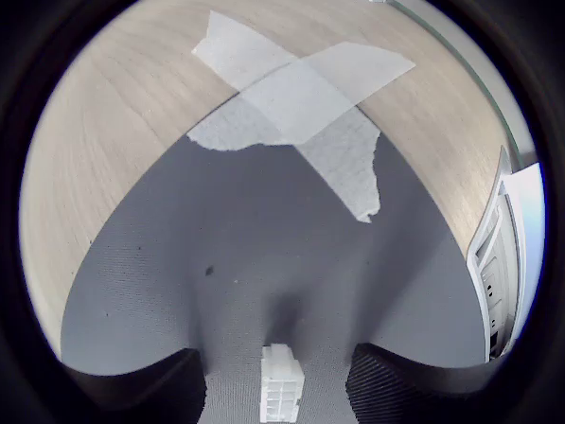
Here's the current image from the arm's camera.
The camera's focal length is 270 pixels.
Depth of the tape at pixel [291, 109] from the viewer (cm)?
9 centimeters
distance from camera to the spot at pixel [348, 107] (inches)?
4 inches
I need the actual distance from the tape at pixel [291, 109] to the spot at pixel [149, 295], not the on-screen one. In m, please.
0.08 meters
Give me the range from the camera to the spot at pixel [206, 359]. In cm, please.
8 centimeters
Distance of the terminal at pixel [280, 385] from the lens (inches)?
2 inches
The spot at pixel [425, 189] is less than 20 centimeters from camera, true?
yes
